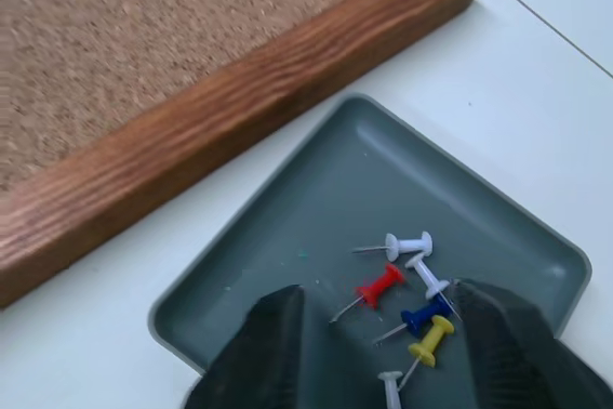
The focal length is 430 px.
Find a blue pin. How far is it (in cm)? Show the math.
Pixel: (422, 316)
Edges: (373, 342), (448, 305)
Apparent size = sqrt((448 - 373)^2 + (342 - 305)^2) = 84 px
Actual size ≈ 2.4 cm
Depth = focal length * actual size / apparent size = 430 * 2.4 / 84 = 12.3 cm
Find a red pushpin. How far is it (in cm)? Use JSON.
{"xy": [392, 276], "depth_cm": 12.3}
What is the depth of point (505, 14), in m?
0.165
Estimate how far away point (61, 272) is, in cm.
11.1
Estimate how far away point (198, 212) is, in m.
0.121
